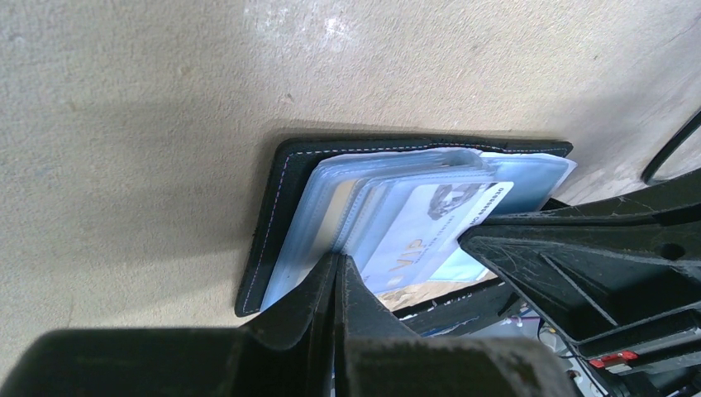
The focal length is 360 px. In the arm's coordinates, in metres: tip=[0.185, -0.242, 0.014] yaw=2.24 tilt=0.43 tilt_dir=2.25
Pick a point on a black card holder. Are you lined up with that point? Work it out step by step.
Black card holder: at (300, 152)
Where the gripper would land: (326, 238)
Offset right in the picture ~ -0.009 m
Offset up in the picture ~ 0.058 m
Picture right, in the arm's axes = (cos(yaw), sin(yaw)) = (cos(2.24), sin(2.24)) = (-0.620, 0.784)
Picture up, in the arm's axes = (-sin(yaw), cos(yaw)) = (-0.784, -0.620)
Move = offset right * picture right + offset up * picture up = -0.009 * (-0.620, 0.784) + 0.058 * (-0.784, -0.620) = (-0.040, -0.043) m
New position = tip + move = (0.185, -0.242) + (-0.040, -0.043) = (0.145, -0.285) m
Distance to move = sqrt((-0.040)**2 + (-0.043)**2) = 0.059 m
Lined up (within 0.02 m)? 0.059 >= 0.02, so no
